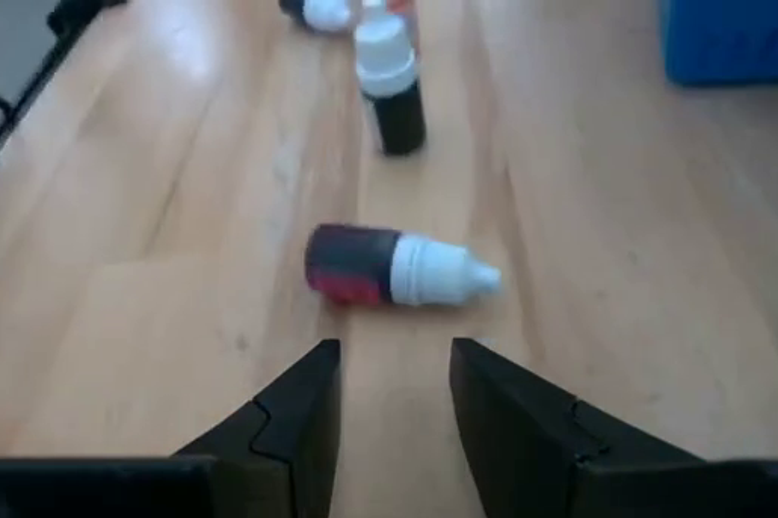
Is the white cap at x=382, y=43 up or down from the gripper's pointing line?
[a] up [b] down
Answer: [a] up
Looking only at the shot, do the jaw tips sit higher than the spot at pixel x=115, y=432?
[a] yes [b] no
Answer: [a] yes
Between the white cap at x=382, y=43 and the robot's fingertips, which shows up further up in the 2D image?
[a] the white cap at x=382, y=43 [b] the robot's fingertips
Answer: [a] the white cap at x=382, y=43
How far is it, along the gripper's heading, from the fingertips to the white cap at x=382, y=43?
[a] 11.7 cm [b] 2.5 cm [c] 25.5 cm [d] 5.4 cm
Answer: [d] 5.4 cm
